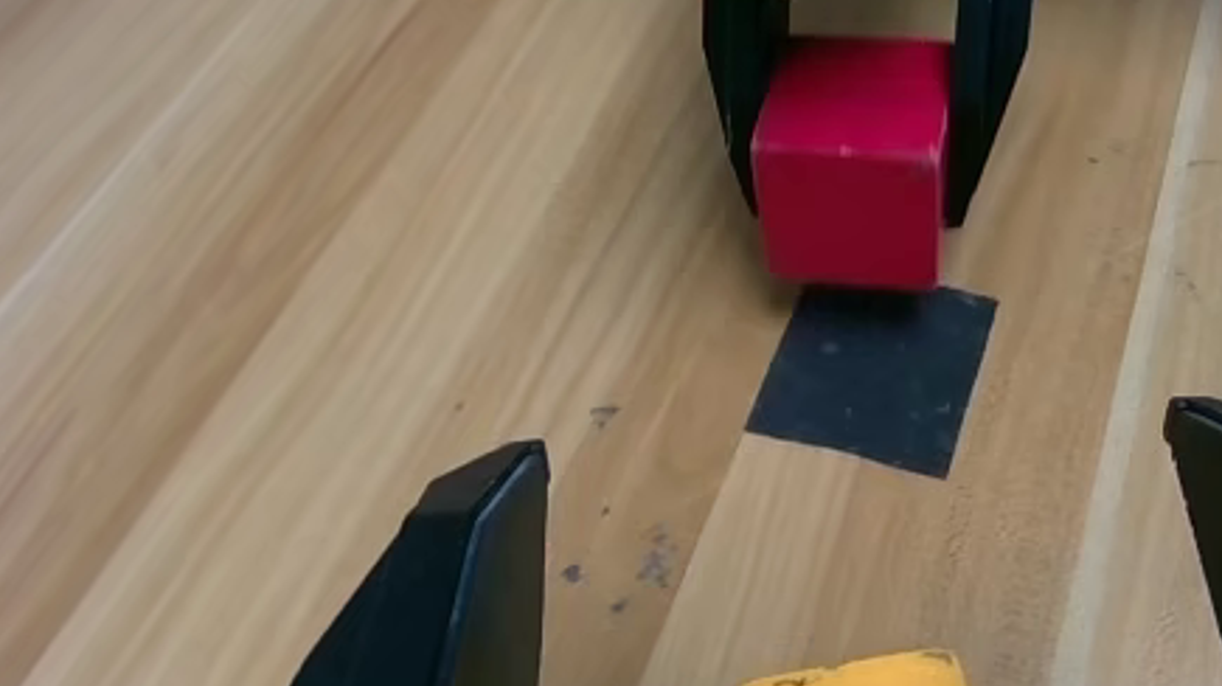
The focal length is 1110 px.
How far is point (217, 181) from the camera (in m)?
0.339
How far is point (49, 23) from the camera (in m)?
0.391
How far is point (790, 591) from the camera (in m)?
0.243
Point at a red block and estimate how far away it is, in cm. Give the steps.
Pixel: (849, 172)
Edge pixels: (853, 37), (853, 288)
Span in pixels = 288 - 37 = 251 px
Physical span ≈ 5.8 cm
Depth = focal length · physical span / span in pixels = 1110 · 5.8 / 251 = 25.6 cm
